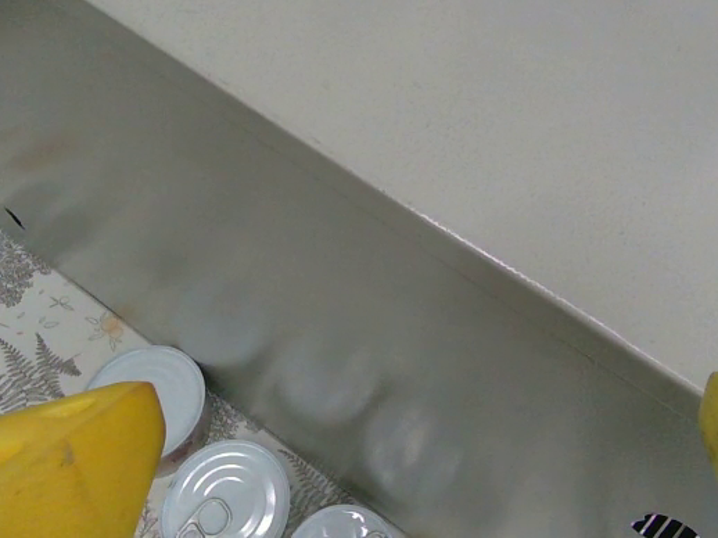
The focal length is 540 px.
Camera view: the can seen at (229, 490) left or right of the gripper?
I'm going with left.
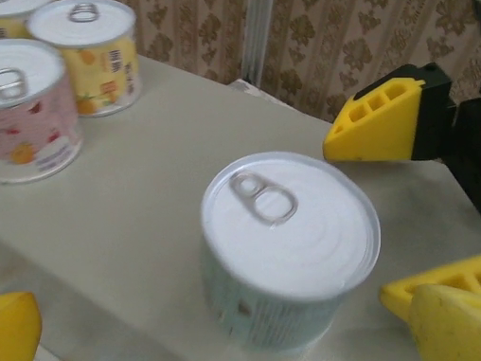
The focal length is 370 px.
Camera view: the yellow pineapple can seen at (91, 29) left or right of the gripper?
I'm going with left.
